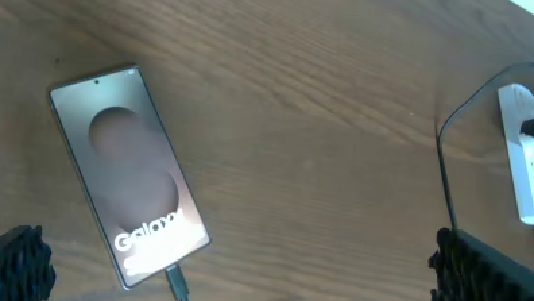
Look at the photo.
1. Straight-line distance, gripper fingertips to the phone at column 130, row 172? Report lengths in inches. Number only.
10.5
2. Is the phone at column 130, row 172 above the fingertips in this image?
yes
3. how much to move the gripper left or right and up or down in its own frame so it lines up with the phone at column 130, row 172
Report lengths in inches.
left: 3.8 / down: 5.2
